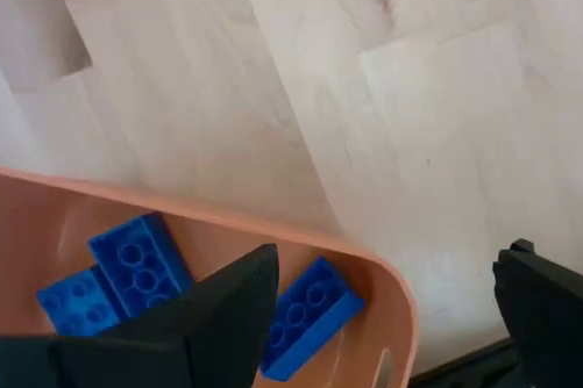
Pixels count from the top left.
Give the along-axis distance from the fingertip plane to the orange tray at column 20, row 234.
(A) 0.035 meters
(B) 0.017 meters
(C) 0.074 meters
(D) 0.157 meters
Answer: (C) 0.074 meters
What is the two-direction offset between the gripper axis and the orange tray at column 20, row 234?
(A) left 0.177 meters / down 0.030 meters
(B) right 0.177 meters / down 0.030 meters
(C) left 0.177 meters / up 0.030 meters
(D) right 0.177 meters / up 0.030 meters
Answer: (A) left 0.177 meters / down 0.030 meters
